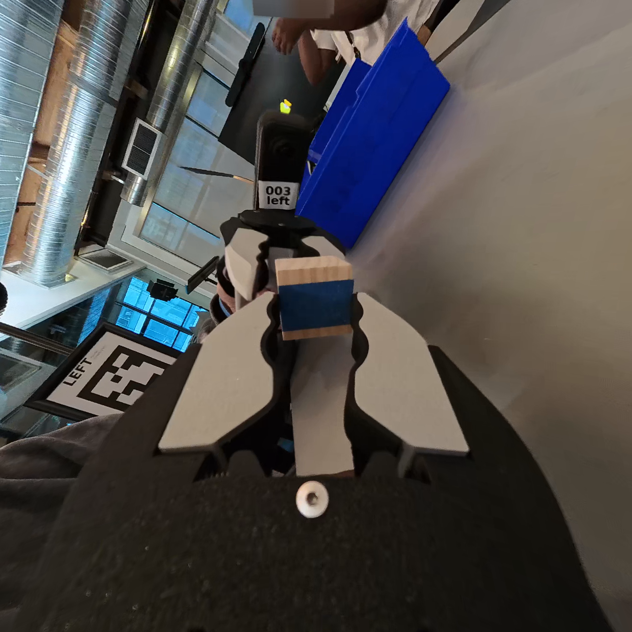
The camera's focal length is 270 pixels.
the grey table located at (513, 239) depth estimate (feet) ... 0.6
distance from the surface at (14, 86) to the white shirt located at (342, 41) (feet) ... 8.1
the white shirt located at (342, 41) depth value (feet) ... 3.5
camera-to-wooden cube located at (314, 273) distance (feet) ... 0.4
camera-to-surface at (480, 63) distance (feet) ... 1.1
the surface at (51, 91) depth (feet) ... 8.6
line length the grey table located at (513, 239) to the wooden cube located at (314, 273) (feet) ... 0.4
